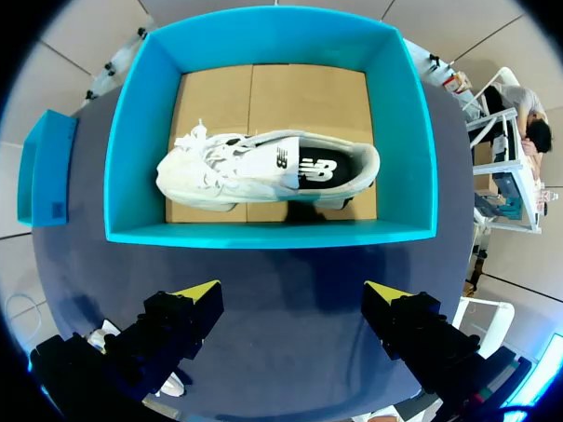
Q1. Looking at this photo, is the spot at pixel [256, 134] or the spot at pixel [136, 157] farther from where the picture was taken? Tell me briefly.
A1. The spot at pixel [256, 134] is further.

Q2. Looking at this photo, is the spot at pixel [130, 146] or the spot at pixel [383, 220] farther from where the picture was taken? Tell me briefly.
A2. The spot at pixel [383, 220] is further.

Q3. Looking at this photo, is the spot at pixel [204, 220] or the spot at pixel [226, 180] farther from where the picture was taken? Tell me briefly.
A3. The spot at pixel [204, 220] is further.

